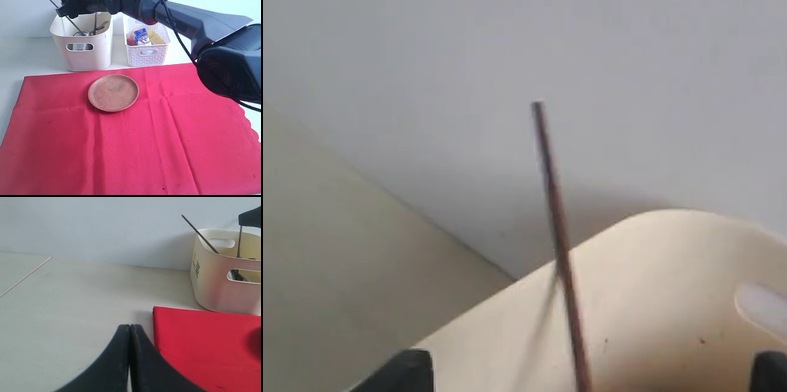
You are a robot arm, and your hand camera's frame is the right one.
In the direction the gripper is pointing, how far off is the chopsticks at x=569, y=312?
About 5.8in

